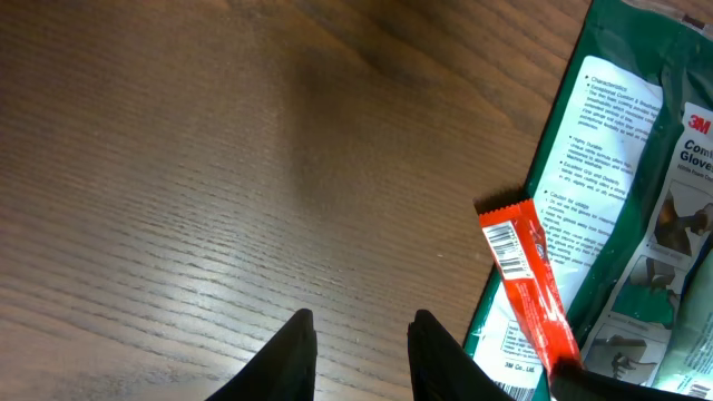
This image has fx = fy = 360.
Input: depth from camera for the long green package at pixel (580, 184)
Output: approx. 203 millimeters
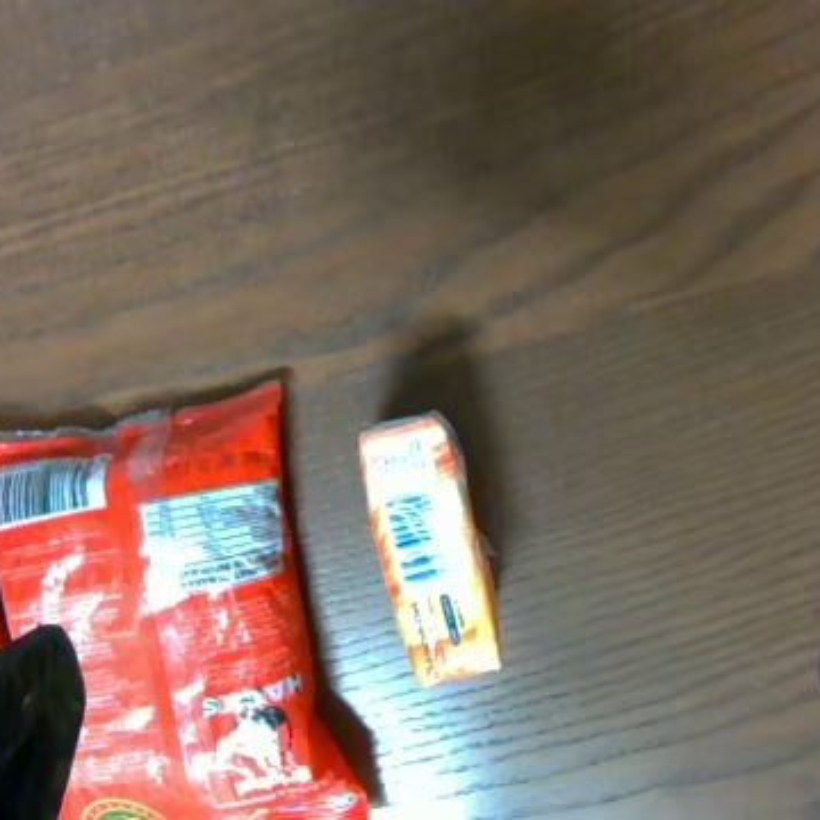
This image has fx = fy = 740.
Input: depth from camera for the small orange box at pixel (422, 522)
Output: approx. 207 millimeters
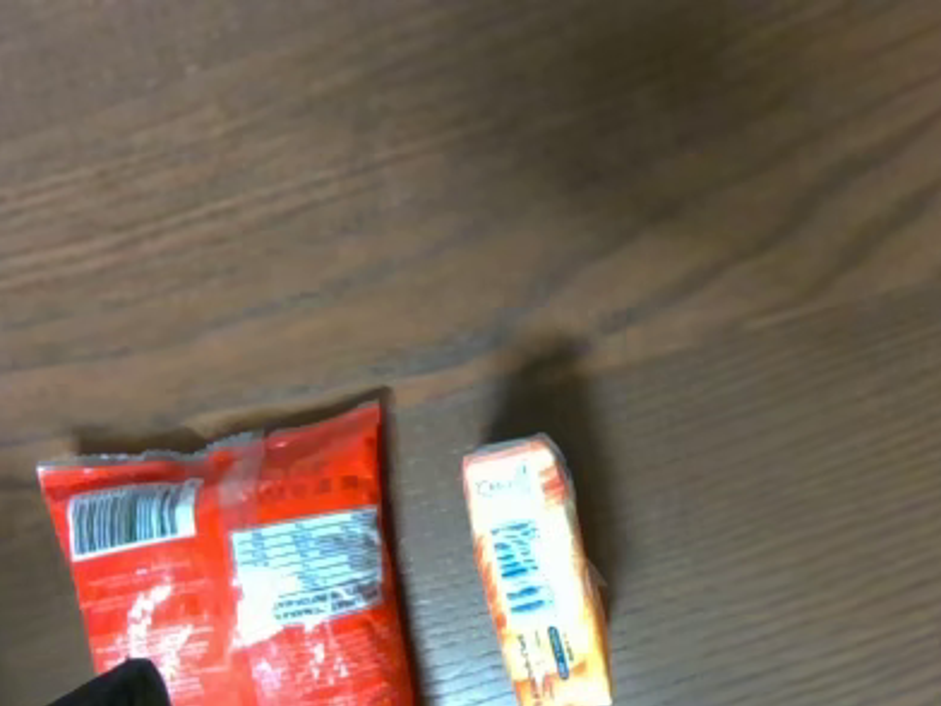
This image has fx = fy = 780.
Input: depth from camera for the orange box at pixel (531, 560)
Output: approx. 208 millimeters
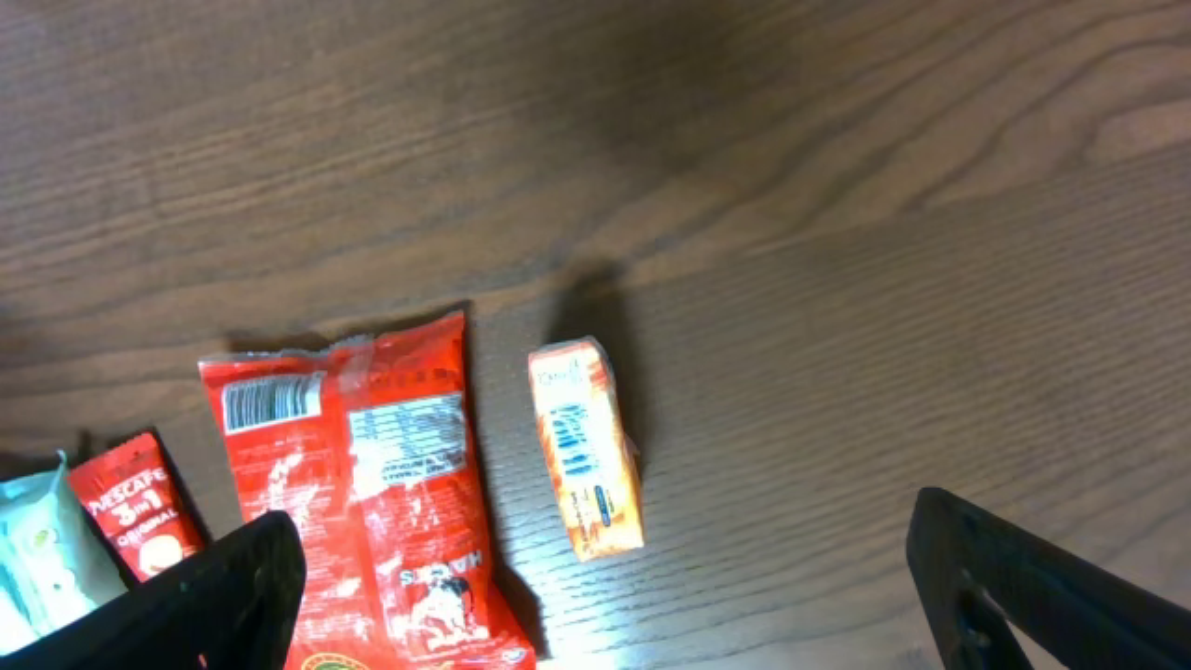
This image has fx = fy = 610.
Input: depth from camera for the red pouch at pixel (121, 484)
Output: approx. 257 millimeters
